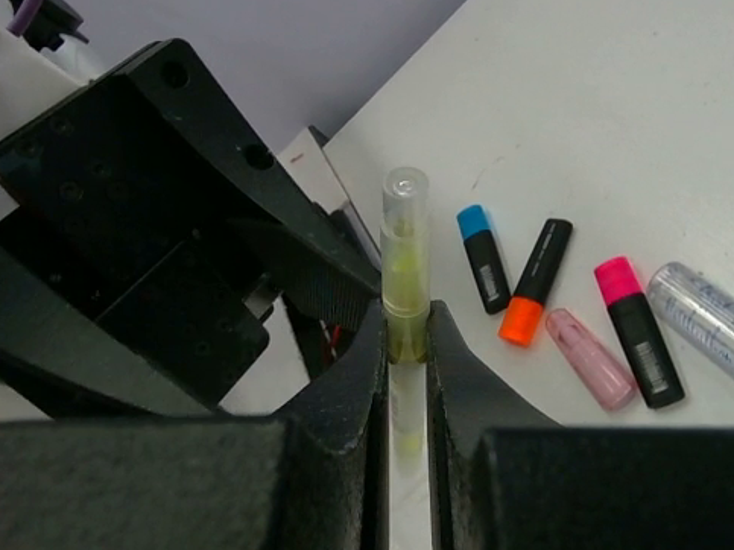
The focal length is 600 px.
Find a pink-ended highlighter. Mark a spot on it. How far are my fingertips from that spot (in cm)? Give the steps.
Where the fingertips would meet: at (412, 298), depth ≈ 14.9 cm
Pink-ended highlighter: at (639, 331), depth ≈ 38.5 cm
Forward = object depth − fingertip depth = 38.5 − 14.9 = 23.6 cm
Right of the fingertips ≈ 14.4 cm
Down from the fingertips ≈ 5.0 cm
Straight-line distance = √(forward² + right² + down²) = √(23.6² + 14.4² + 5.0²) = 28.1 cm
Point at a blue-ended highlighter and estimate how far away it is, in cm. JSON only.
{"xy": [484, 257], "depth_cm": 50.0}
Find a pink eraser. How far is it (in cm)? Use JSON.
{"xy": [591, 359], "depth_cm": 39.8}
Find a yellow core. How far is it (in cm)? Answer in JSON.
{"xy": [404, 252], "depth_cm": 10.7}
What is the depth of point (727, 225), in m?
0.401
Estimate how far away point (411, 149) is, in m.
0.666
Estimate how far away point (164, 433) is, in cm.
3.5
